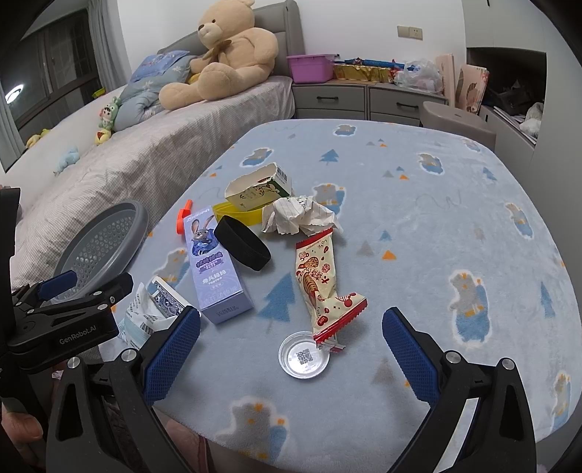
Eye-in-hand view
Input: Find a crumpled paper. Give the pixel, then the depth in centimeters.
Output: (x=298, y=215), 23.6 cm
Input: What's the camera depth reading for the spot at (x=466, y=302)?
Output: 17.2 cm.
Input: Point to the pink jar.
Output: The camera can't see the pink jar from here.
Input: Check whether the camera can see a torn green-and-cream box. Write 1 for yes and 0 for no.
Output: 1
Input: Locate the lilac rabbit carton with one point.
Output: (x=214, y=267)
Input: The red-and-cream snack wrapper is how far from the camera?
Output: 18.9 cm.
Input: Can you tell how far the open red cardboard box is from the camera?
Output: The camera can't see the open red cardboard box from here.
